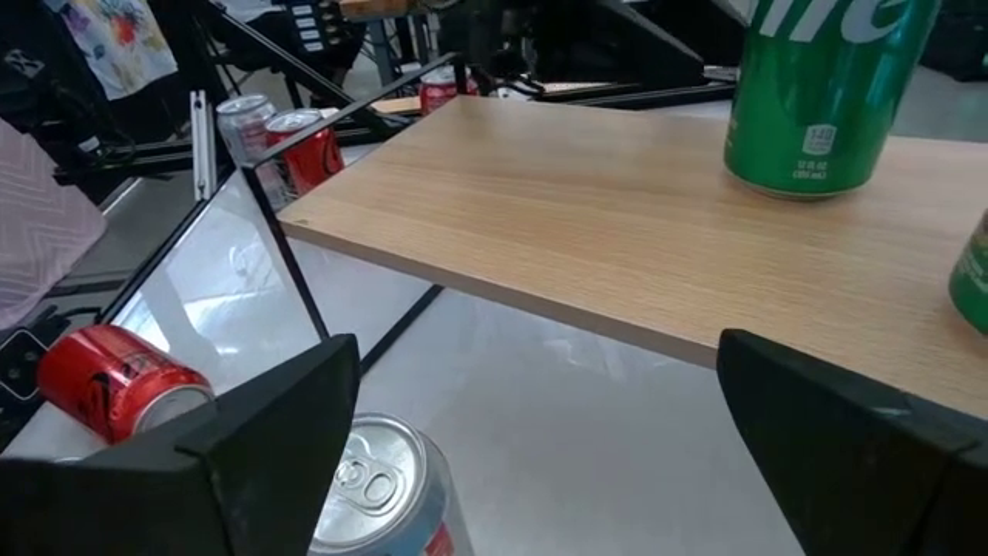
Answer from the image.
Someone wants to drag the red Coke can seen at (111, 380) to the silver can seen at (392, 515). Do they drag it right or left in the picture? right
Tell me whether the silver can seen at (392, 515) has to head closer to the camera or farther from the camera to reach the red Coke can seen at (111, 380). farther
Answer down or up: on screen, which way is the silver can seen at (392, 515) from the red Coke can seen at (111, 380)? down
